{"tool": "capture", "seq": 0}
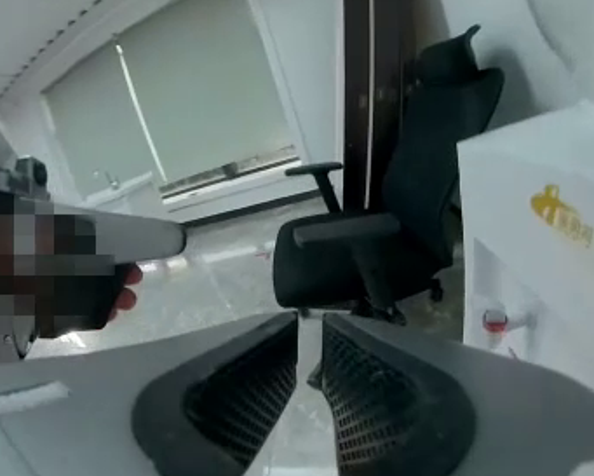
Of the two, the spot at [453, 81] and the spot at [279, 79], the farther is the spot at [279, 79].
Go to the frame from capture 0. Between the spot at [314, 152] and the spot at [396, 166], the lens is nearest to the spot at [396, 166].
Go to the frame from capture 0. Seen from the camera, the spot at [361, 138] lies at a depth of 110.5 centimeters.
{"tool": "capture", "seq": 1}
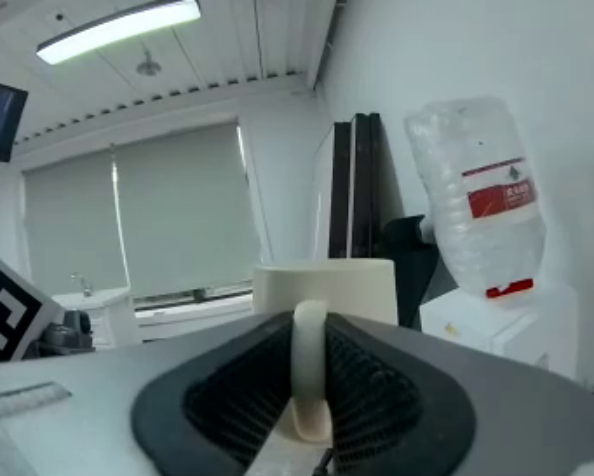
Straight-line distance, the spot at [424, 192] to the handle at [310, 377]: 137.2 centimeters.
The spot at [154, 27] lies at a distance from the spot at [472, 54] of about 173.5 centimeters.
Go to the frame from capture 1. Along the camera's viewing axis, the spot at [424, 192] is 127.6 centimeters out.
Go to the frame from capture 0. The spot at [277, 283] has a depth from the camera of 75.9 centimeters.
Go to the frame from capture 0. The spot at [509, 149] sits 15.6 centimeters from the camera.
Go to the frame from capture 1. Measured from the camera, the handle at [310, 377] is 10.7 centimeters away.
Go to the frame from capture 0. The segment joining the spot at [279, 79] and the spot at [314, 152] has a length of 73.0 centimeters.
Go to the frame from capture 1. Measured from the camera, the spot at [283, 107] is 269.9 centimeters away.
